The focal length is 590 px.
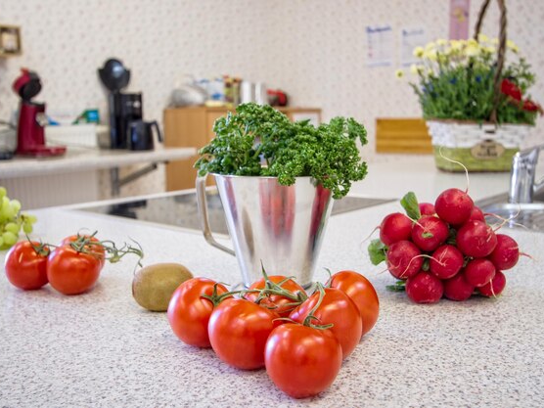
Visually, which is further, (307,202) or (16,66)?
(16,66)

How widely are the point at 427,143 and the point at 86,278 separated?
4.31 meters

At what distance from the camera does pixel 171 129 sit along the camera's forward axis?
4423mm

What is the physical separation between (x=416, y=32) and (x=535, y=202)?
344 cm

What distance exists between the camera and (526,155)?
4.82 ft

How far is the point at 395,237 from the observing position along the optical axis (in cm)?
76

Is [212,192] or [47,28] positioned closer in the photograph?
[212,192]

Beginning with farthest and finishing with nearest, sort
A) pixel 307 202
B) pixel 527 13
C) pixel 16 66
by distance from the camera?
1. pixel 527 13
2. pixel 16 66
3. pixel 307 202

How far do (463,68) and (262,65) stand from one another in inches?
138

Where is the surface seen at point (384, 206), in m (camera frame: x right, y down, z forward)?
(0.29, 0.01, 1.56)

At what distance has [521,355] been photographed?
616 millimetres

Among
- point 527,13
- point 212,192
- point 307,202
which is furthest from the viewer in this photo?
point 527,13

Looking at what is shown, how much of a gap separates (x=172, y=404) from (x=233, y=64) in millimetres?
4748

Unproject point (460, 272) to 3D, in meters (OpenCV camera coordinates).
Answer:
(0.24, 0.09, 0.77)

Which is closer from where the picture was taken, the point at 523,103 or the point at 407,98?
the point at 523,103

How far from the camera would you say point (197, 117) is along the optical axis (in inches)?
166

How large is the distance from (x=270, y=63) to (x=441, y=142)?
3.55 metres

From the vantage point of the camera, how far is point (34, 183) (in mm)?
3426

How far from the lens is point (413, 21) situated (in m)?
4.79

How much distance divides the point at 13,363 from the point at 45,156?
2649mm

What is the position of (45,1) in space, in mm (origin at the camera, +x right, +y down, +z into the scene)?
(-1420, -1270, 3687)

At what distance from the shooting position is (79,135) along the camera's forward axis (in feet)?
12.7

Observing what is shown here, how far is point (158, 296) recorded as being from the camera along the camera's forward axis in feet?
2.45
